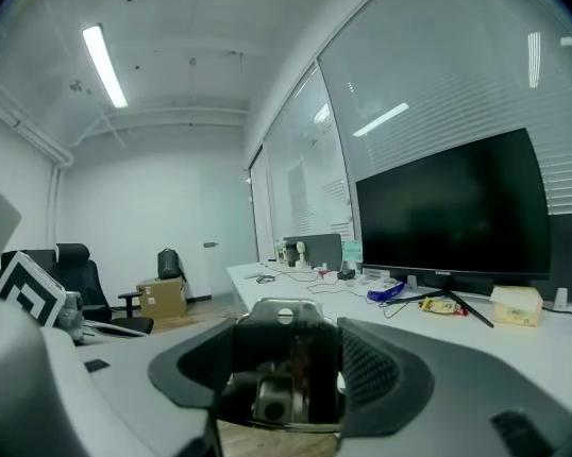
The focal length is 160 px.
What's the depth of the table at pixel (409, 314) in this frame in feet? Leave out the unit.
1.2
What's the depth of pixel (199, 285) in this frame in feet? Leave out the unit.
8.6
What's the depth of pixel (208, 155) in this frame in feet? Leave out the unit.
9.8
